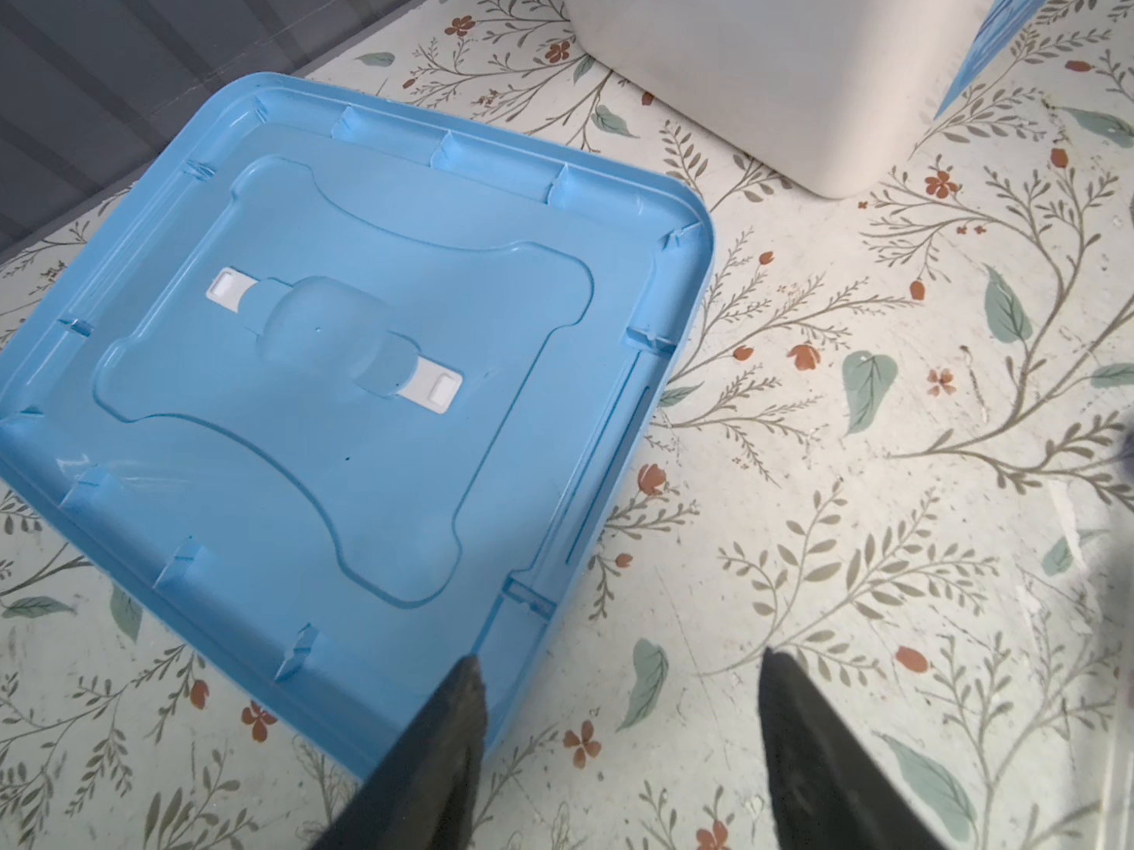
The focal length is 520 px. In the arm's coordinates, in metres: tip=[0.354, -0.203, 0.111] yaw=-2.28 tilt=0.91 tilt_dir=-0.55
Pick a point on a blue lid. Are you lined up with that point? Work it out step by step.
Blue lid: pixel (327, 372)
Spot straight below the gripper: (672, 664)
Gap right in the picture ≈ -0.156 m
Gap up in the picture ≈ 0.115 m
Picture right, in the arm's axes = (cos(yaw), sin(yaw)) = (cos(-2.28), sin(-2.28)) = (-0.651, -0.759)
Picture up, in the arm's axes = (-sin(yaw), cos(yaw)) = (0.759, -0.651)
Move = gap right · picture right + gap up · picture up = -0.156 · (-0.651, -0.759) + 0.115 · (0.759, -0.651) = (0.189, 0.044) m
Goal = tip + move = (0.354, -0.203) + (0.189, 0.044) = (0.543, -0.159) m
Length of the move = √(0.189² + 0.044²) = 0.194 m
Lined up (within 0.02 m)? 0.194 ≥ 0.02, so no
